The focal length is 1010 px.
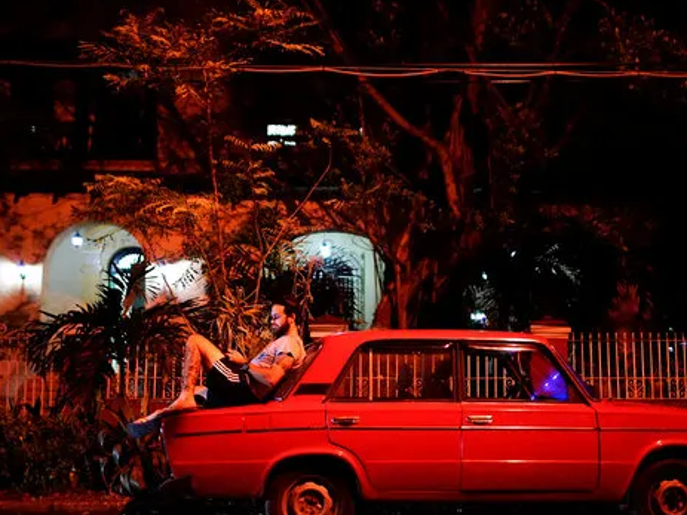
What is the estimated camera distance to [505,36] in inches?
575

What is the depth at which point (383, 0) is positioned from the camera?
49.9 ft

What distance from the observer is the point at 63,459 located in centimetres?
1109

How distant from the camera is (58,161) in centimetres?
1738

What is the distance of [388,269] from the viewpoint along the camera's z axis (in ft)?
52.5

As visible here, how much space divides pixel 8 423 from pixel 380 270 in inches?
308

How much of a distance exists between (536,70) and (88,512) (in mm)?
8412

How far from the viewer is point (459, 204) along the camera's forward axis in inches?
597

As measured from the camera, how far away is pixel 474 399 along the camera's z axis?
7.94m

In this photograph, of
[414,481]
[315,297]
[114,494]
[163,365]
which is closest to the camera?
[414,481]

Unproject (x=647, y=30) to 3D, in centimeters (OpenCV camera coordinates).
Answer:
(404, -302, 1328)

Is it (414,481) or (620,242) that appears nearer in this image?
(414,481)

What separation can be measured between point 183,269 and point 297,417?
9428 millimetres

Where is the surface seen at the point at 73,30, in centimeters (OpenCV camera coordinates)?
(-451, -379, 1703)

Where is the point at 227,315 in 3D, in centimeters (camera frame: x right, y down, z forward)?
(-138, 69, 1205)

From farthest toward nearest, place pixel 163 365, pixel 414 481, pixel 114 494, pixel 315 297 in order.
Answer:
pixel 315 297 → pixel 163 365 → pixel 114 494 → pixel 414 481

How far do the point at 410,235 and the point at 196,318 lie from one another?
4534mm

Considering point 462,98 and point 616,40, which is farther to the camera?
point 462,98

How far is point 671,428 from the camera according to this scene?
315 inches

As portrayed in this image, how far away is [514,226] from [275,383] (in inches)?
295

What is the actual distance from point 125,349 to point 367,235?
534cm

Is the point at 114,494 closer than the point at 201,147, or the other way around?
the point at 114,494

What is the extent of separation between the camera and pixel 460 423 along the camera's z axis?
7.77 m
